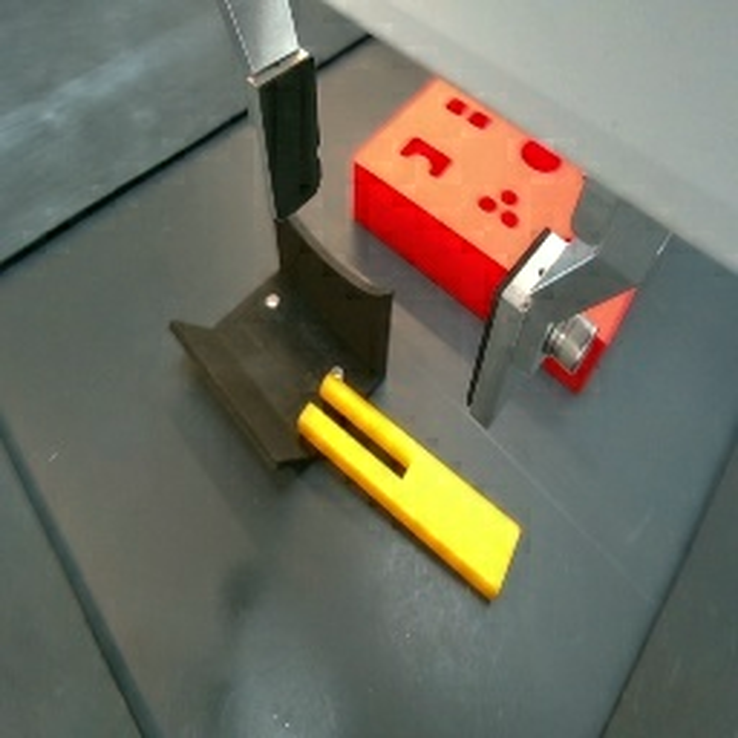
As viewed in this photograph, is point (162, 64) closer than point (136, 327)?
No

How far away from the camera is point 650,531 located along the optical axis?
0.297 m

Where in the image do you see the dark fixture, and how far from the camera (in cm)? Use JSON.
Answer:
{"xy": [289, 347], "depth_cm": 34.9}

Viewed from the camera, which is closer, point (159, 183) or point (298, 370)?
point (298, 370)

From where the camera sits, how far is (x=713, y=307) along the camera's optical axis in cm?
38.5

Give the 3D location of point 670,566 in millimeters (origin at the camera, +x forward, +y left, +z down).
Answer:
(288, -200, 96)

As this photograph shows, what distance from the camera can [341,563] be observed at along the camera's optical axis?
28.6 centimetres

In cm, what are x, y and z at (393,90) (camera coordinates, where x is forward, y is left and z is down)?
(51.9, -3.8, -24.2)

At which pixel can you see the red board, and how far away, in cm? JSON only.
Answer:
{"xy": [462, 188], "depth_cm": 36.9}

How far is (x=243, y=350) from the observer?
0.348m

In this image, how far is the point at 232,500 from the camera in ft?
0.992

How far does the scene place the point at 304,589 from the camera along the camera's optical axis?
0.279 meters

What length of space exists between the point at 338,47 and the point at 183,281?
311 mm

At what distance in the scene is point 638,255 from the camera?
8.6 cm

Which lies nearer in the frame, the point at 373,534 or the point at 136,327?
the point at 373,534

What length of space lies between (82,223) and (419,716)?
16.48 inches

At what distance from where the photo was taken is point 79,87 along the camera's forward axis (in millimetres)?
411

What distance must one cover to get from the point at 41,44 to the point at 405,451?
41.6 cm

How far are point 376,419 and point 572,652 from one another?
159 millimetres
